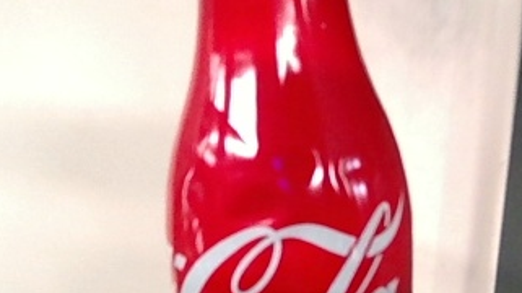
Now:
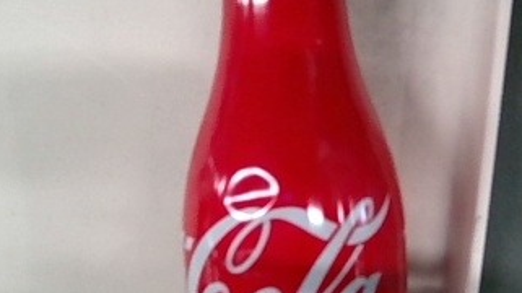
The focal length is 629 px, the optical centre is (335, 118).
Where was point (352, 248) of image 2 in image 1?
moved
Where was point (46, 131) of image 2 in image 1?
hidden
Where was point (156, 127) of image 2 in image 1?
hidden
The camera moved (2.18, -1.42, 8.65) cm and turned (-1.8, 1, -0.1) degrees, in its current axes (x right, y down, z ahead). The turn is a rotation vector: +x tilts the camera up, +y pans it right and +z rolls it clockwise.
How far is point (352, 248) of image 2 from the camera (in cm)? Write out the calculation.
Match in image 1: it moved, so can't triangulate
Depth by eye ≈ 13.3 cm
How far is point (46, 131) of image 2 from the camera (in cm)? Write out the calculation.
Match in image 1: hidden, so can't triangulate
Depth by eye ≈ 19.5 cm
